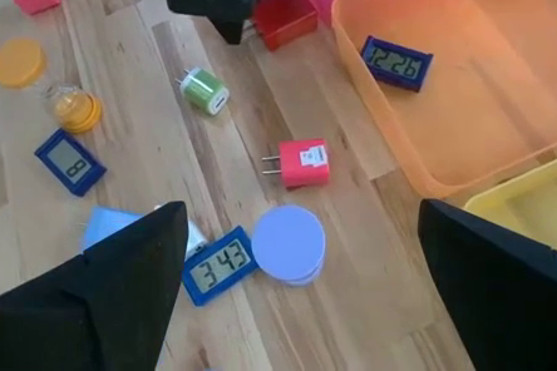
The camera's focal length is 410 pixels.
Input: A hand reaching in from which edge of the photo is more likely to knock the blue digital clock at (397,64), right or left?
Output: Right
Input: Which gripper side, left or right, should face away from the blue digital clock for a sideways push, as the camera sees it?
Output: Left
